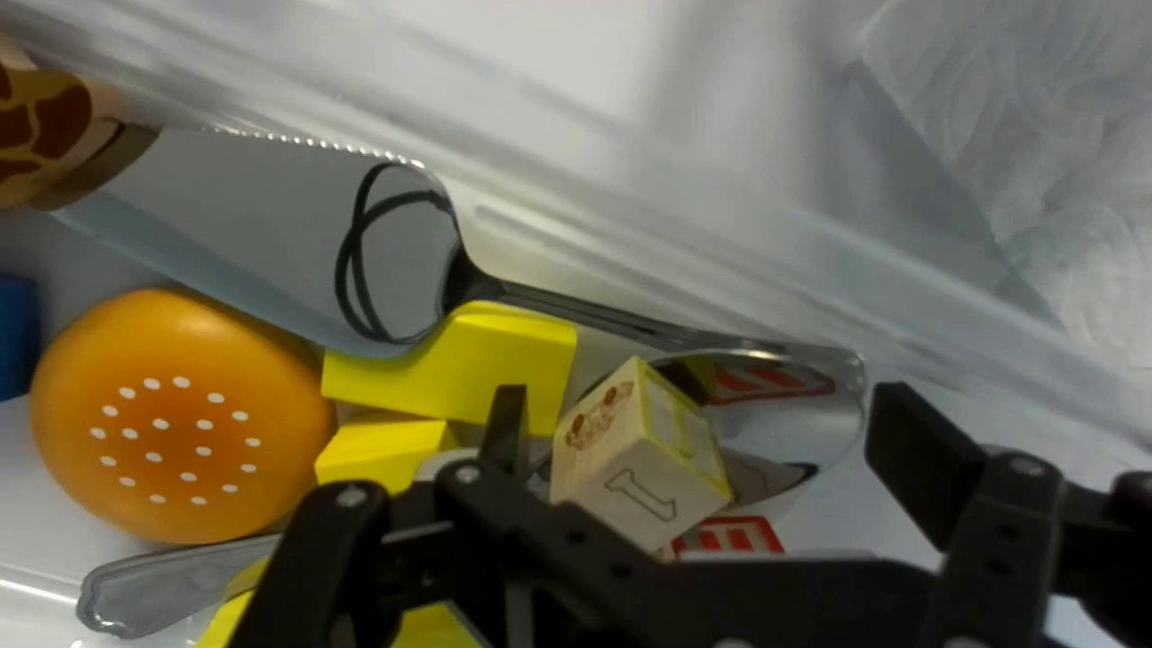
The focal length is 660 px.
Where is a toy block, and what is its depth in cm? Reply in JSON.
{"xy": [630, 458], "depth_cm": 15.2}
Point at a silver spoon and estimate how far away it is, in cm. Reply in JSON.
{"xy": [801, 420], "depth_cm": 18.5}
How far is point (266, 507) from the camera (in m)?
0.179
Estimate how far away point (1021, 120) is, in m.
0.176
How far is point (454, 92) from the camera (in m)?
0.161
